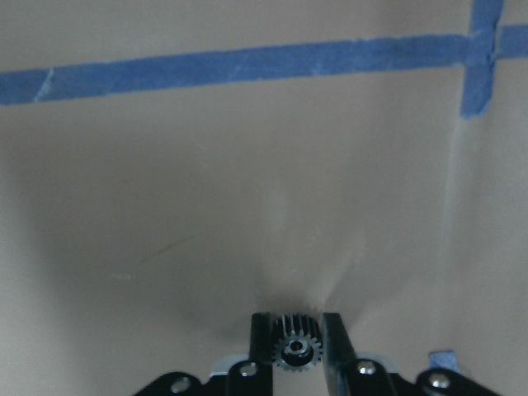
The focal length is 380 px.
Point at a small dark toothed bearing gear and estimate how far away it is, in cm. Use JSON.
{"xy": [298, 351], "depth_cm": 12.6}
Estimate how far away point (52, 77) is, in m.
0.122
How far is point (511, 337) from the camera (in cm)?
16.5
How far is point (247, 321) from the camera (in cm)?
15.9
